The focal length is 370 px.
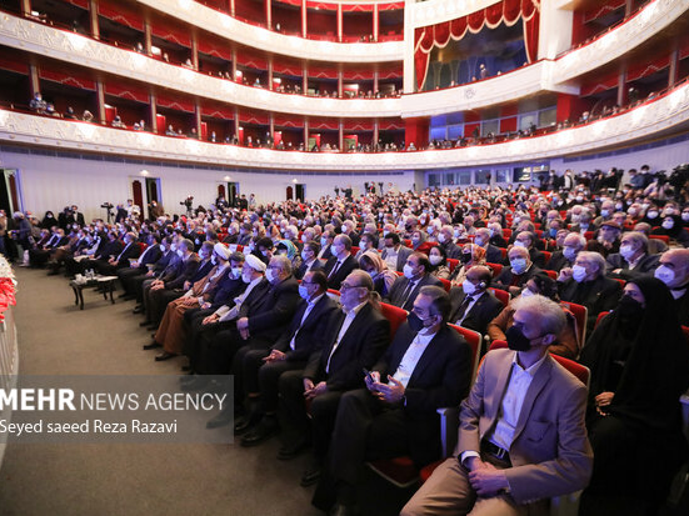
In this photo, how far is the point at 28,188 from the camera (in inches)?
490

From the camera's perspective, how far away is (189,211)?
1625cm

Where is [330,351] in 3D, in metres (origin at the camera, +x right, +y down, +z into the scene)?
(-0.10, 0.67, 2.62)

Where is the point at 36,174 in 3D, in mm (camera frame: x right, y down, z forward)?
(-10540, -2868, 12614)

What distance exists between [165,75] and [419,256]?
618 inches

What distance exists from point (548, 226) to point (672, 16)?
8589 mm

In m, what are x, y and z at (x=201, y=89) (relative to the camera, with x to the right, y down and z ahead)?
(-6.31, -7.47, 16.32)

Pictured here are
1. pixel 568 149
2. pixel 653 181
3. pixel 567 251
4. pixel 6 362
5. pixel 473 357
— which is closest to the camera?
pixel 473 357

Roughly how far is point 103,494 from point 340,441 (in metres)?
1.53

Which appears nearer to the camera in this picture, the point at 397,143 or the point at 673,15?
the point at 673,15

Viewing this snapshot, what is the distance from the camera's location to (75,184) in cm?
1364

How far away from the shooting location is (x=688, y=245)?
17.0 feet

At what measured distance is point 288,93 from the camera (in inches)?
791

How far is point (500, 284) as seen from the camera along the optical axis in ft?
12.4

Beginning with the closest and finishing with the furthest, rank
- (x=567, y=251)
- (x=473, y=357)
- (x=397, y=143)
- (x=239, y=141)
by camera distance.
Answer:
(x=473, y=357) < (x=567, y=251) < (x=239, y=141) < (x=397, y=143)

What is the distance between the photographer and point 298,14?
22.4 metres

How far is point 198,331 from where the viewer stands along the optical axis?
3577mm

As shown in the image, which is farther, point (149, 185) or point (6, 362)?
point (149, 185)

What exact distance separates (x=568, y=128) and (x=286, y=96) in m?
13.6

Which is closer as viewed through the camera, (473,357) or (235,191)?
(473,357)

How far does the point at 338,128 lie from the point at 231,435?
73.5 feet

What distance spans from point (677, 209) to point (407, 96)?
57.1 ft

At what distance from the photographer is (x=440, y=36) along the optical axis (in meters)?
19.7
